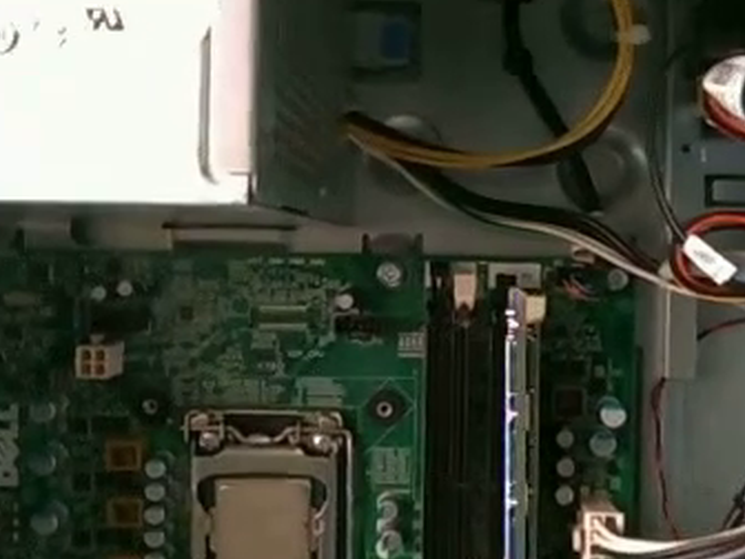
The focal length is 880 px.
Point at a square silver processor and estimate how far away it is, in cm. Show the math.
Position in the image: (260, 529)
Edges: (211, 532), (311, 532)
Size in the image = 311 - 211 = 100 px
Real size ≈ 3.1 cm
Depth = focal length * real size / size in the image = 880 * 3.1 / 100 = 27.3 cm
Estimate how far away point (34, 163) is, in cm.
13.8
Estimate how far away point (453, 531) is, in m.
0.278
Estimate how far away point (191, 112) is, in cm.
13.9
